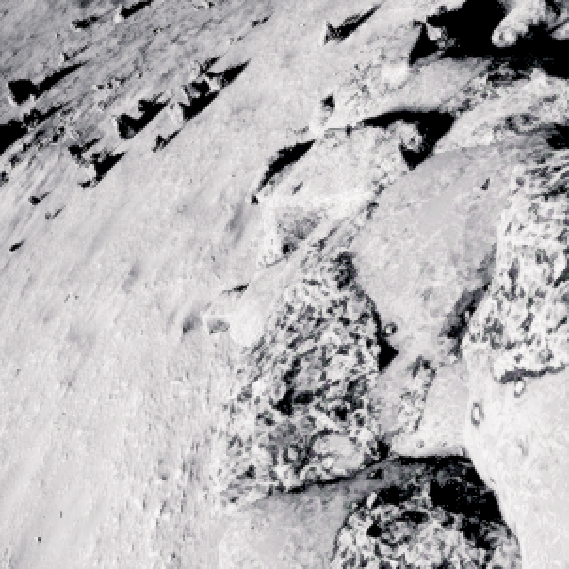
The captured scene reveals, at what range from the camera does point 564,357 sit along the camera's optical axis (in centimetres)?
237

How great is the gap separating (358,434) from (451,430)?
23.0 inches

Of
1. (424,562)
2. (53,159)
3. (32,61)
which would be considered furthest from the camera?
(32,61)

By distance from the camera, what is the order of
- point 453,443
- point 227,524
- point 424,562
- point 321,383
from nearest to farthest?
point 424,562, point 453,443, point 321,383, point 227,524

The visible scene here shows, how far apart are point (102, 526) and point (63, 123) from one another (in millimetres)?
20913

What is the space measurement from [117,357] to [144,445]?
5.61 ft

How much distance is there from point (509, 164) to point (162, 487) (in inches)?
135

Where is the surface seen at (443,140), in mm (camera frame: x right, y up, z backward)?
(1118, 984, -4137)

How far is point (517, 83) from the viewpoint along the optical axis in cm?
393

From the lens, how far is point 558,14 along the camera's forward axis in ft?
14.9

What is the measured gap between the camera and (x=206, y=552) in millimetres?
3894

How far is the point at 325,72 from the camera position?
790 cm

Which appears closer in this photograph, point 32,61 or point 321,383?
point 321,383

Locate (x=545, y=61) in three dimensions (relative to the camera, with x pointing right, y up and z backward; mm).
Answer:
(1837, 1550, -4135)

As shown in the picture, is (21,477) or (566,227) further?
(21,477)

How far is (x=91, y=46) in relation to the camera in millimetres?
44737

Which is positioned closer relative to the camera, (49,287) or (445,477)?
(445,477)

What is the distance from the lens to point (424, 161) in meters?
4.15

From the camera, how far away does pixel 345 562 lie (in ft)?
8.87

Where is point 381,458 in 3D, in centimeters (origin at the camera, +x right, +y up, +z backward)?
(55, -97, -323)

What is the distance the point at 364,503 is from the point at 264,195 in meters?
3.19

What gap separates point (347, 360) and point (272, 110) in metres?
5.69

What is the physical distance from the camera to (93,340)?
7563 millimetres
